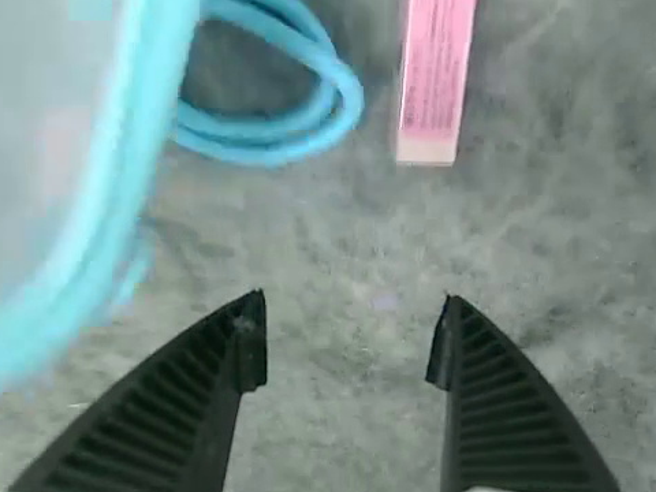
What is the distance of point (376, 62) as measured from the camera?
0.547ft

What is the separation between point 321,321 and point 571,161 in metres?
0.087

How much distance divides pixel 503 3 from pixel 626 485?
163 millimetres

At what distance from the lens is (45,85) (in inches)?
6.49

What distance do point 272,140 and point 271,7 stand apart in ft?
0.115

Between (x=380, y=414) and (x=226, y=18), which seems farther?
(x=380, y=414)

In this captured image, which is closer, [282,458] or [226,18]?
[226,18]

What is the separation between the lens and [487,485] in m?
0.083

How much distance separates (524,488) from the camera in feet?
0.272

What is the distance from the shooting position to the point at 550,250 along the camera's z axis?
0.185m

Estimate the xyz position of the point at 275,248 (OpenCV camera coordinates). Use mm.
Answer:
(-16, 1, 184)

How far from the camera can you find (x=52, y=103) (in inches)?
6.54

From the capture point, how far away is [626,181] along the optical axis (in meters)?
0.178

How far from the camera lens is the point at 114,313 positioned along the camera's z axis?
0.190m

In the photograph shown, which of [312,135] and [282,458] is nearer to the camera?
[312,135]

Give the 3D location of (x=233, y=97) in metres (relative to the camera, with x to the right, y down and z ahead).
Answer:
(-0.026, -0.041, 0.169)

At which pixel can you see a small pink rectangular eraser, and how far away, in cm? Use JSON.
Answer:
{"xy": [444, 33], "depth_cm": 15.0}
